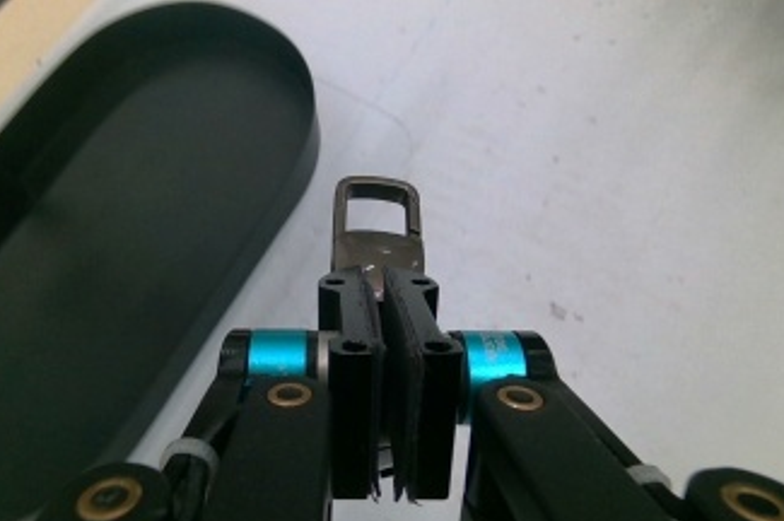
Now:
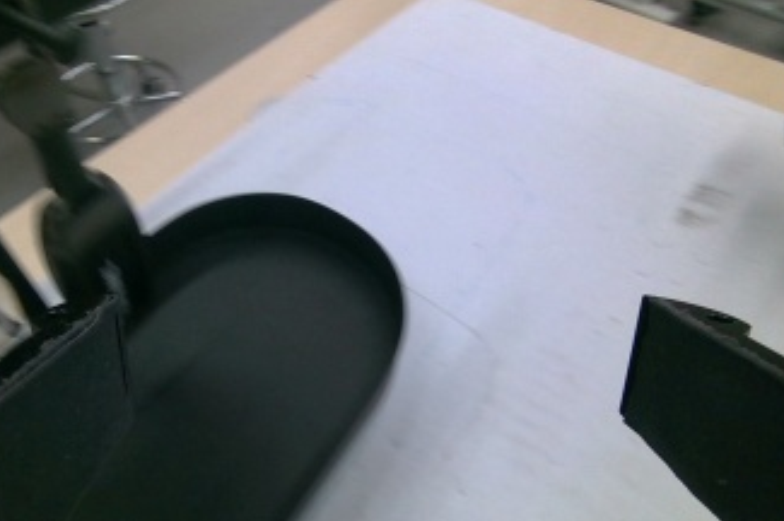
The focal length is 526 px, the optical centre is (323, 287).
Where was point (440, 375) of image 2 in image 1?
[361, 164]
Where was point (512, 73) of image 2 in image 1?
out of view
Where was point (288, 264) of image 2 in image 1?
[209, 76]
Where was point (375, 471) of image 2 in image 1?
[299, 257]
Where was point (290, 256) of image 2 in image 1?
[211, 69]
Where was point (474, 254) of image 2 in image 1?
[398, 40]
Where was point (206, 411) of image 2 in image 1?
[144, 223]
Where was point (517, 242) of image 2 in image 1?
[445, 21]
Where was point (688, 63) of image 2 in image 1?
out of view
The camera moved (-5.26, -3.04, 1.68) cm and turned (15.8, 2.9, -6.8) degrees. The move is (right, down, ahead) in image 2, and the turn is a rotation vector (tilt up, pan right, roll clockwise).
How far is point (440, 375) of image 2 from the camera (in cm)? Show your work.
In image 1: (361, 164)
Lens distortion: small
With the camera's turn undone = (361, 164) rotated by (-15.8, -2.9, 6.8) degrees = (339, 315)
Parallax in x = 339 - 440 = -101 px
Pixels from centre = 339 - 323 = 16 px
Depth = (focal length * move right - pixels from centre * move ahead) / parallax = (526 * (-5.26) - 16 * 1.68) / (-101) = (-2766.76 - 26.88) / (-101) = -2793.64 / (-101) = 27.7 cm
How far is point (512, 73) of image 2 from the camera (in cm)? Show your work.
In image 1: out of view, so can't triangulate
Depth ~ 42.9 cm
